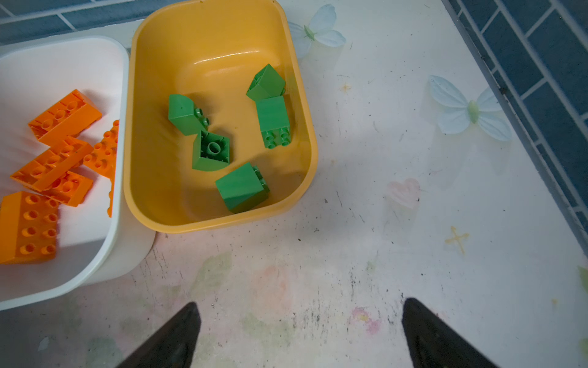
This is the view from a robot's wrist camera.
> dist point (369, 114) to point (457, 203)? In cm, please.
About 13.9 cm, straight-line.
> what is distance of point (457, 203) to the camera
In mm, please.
Estimated at 229 mm.
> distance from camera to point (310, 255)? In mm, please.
Roughly 217 mm.
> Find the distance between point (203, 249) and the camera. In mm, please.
Roughly 220 mm.
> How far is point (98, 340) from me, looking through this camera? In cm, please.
Approximately 19.8 cm.
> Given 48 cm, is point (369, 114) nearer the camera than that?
Yes
